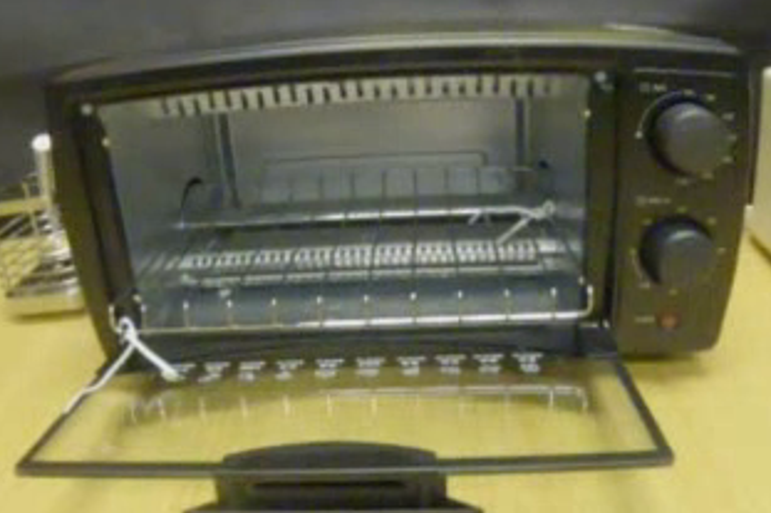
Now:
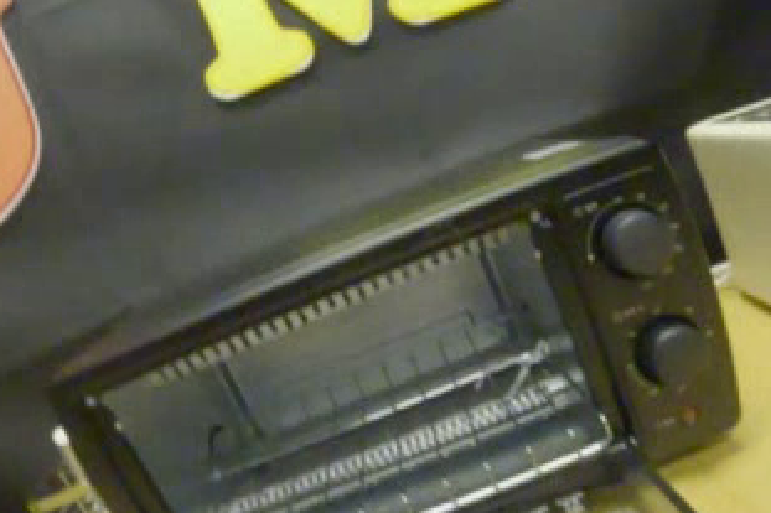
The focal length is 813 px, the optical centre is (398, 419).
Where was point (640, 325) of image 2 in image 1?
[658, 217]
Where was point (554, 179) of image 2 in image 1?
[632, 49]
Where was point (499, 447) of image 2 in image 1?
[474, 284]
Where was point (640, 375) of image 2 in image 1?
[639, 264]
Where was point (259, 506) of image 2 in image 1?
[212, 268]
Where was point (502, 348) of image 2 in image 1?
[506, 196]
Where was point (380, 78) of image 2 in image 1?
out of view
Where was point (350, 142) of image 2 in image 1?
out of view
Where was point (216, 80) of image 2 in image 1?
out of view
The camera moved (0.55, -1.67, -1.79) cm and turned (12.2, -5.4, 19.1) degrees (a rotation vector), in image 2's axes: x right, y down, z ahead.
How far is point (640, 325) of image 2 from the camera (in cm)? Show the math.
Match in image 1: (658, 217)
Lens distortion: too large to triangulate
Depth ≈ 38.7 cm
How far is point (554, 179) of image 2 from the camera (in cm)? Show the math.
Match in image 1: (632, 49)
Lens distortion: too large to triangulate
Depth ≈ 35.8 cm
